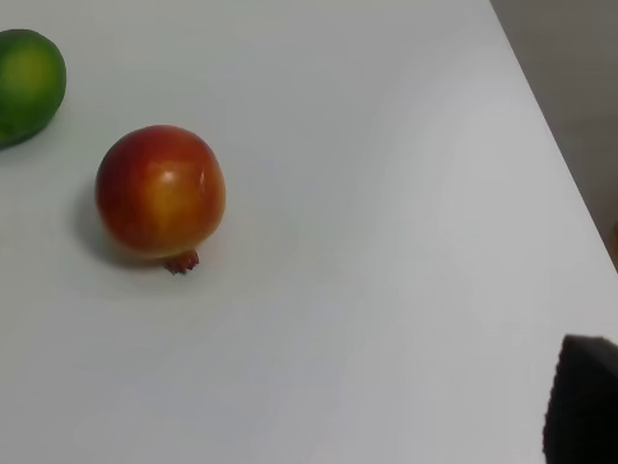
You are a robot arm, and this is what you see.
### How much lateral travel brings the tool tip in line with the apple-like fruit at pixel [161, 190]? Answer in a sentence.
Centering the tool tip on the apple-like fruit at pixel [161, 190] calls for a sideways translation of 0.036 meters left.

### Please estimate how far the apple-like fruit at pixel [161, 190] lies ahead of the gripper tips along its pointing axis. Answer in a sentence.
Projected onto the approach axis, the distance from the fingertips to the apple-like fruit at pixel [161, 190] comes to 0.301 meters.

